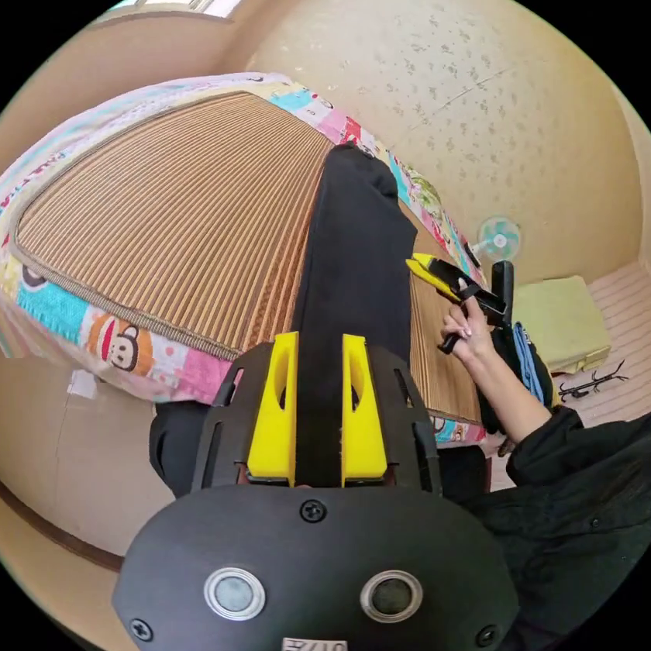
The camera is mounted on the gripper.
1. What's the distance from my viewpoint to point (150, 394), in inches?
approx. 6.5 inches
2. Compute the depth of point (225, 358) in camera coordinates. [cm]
approx. 19.0 centimeters
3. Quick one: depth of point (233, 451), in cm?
approx. 6.1 centimeters
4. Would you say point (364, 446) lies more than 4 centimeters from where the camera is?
yep
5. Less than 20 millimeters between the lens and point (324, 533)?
nope
